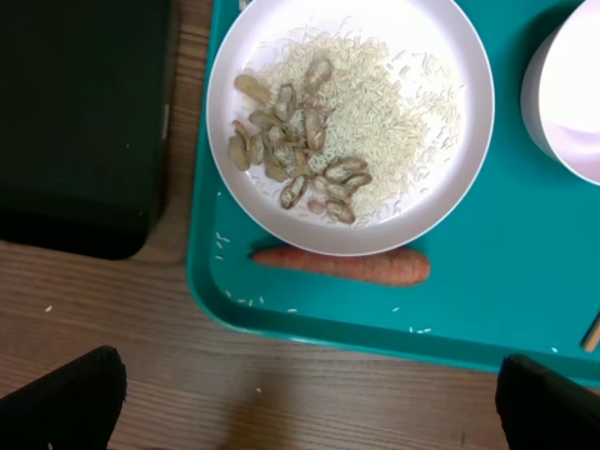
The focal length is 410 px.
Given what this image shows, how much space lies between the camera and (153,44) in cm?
27.2

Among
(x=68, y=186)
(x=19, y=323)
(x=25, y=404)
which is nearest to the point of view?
(x=25, y=404)

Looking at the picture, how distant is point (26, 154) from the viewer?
0.295 m

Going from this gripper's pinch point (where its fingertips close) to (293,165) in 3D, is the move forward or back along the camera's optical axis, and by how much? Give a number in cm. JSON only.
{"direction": "forward", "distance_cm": 17.6}

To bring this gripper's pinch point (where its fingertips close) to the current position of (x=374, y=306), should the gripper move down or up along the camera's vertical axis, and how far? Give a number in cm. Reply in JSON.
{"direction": "down", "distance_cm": 3.0}

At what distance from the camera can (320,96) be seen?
26.5 centimetres

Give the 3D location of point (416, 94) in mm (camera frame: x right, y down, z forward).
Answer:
(79, -88, 272)

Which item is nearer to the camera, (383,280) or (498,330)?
(383,280)

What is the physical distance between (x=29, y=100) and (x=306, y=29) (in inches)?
7.80

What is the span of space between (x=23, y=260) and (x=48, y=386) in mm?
299

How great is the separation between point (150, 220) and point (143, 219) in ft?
0.102

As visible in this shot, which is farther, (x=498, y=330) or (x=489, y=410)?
(x=489, y=410)

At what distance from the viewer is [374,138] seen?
10.55 inches

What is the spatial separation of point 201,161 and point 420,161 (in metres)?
0.151

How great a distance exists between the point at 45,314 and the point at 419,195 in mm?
306

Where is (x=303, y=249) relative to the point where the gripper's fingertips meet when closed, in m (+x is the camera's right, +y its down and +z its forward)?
(0.000, -0.017, 0.196)

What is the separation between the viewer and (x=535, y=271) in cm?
30.4

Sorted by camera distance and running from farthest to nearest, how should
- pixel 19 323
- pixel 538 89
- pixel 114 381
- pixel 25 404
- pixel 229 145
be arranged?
pixel 19 323
pixel 229 145
pixel 538 89
pixel 114 381
pixel 25 404

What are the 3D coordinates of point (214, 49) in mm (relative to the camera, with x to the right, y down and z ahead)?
(-55, -112, 261)

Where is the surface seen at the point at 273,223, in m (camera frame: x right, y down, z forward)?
(-0.019, -0.001, 0.286)

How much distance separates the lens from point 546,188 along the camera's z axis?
288mm

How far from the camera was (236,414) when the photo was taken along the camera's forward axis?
347 millimetres

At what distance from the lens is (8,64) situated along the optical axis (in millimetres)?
281

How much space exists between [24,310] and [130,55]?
0.218m

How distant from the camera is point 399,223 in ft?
0.952

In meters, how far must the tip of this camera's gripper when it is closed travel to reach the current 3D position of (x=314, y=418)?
0.283

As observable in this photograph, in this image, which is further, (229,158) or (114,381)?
(229,158)
